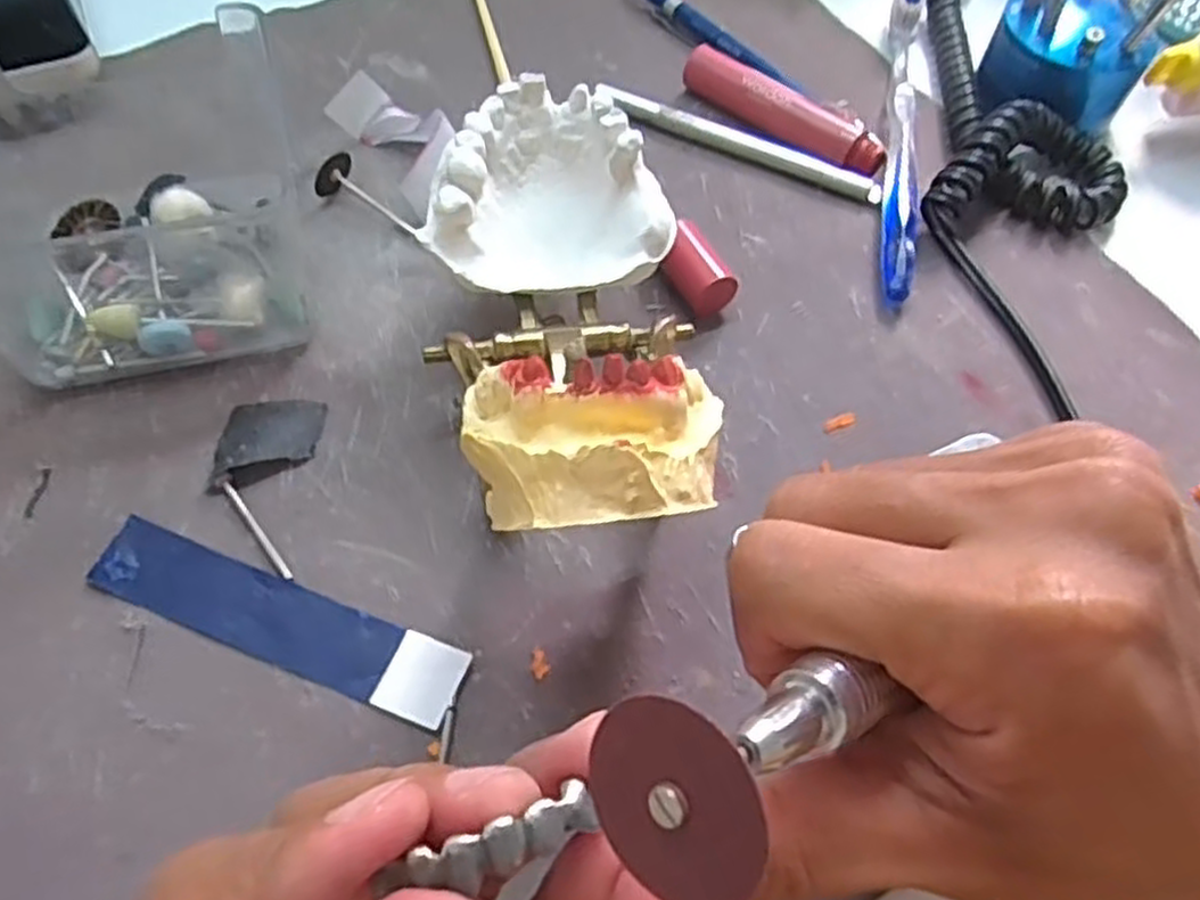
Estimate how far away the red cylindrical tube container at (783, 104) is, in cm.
33.6
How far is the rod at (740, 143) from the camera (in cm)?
33.2
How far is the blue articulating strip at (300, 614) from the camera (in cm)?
22.4
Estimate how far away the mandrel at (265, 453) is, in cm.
24.3
